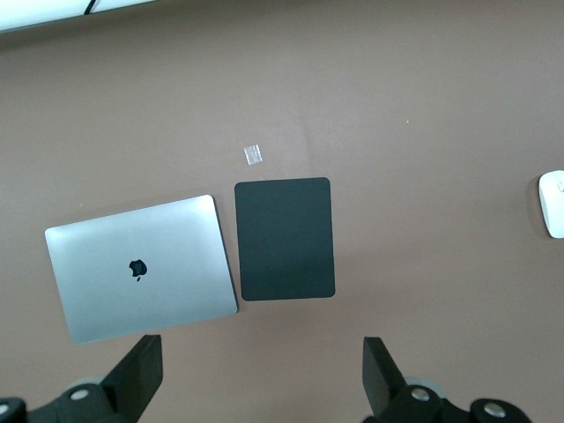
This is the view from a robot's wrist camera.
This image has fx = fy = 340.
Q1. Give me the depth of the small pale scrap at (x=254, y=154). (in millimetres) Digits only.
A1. 580

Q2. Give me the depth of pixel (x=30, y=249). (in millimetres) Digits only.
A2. 604

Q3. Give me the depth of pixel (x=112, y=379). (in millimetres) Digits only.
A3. 115

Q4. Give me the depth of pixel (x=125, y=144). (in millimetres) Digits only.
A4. 586

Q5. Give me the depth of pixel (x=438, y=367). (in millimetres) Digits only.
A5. 594

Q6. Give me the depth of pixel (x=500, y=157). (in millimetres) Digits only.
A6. 566

